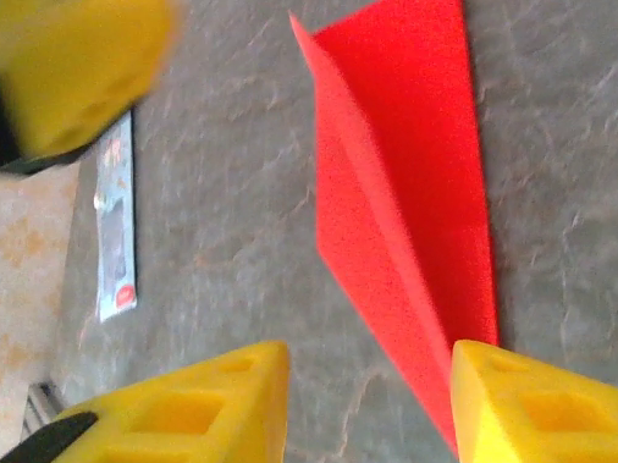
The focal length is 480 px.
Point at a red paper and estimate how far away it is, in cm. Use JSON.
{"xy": [402, 205], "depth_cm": 19.3}
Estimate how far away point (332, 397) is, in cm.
21.5
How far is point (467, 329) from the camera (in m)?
0.166
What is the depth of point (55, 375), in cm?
52.6
